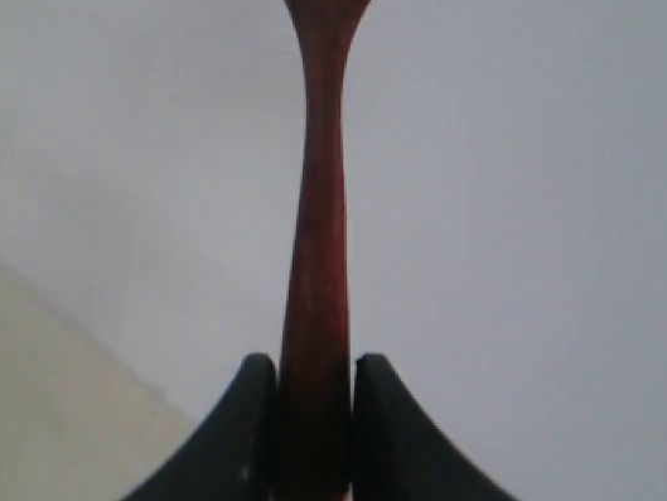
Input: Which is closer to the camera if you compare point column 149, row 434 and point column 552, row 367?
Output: Point column 552, row 367.
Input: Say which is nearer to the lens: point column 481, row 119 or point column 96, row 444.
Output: Point column 481, row 119.
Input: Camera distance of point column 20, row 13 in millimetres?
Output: 498 millimetres.
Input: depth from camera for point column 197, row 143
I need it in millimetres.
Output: 488 millimetres.
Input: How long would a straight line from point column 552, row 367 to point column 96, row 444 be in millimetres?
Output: 362 millimetres.
